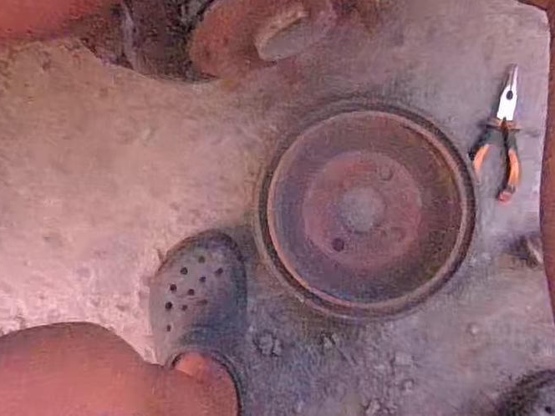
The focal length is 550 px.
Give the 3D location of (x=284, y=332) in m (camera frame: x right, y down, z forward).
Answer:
(0.008, 0.147, 0.648)

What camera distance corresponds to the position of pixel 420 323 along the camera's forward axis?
0.64 meters

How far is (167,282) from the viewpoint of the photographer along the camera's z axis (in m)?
0.62

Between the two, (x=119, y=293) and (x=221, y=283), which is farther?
(x=119, y=293)

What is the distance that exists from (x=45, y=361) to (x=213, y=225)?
0.43 meters

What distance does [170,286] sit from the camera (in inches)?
24.37

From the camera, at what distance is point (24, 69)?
2.235ft

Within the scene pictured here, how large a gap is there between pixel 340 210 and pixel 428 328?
17.3 centimetres

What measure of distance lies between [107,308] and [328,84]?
38.3 cm

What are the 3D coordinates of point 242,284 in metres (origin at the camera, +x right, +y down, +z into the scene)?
(-0.040, 0.089, 0.634)

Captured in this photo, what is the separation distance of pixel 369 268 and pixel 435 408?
18.3 centimetres

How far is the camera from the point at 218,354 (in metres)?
0.61

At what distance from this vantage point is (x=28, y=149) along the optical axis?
0.68 meters

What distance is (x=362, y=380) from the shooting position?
65.2 centimetres

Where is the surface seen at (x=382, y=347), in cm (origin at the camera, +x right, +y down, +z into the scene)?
(12.4, 16.5, 64.7)

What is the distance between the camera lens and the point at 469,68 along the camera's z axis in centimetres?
63.4

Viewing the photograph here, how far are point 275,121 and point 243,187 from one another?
8.9 cm

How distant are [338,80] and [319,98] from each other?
31 mm

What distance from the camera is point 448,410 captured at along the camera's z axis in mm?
646
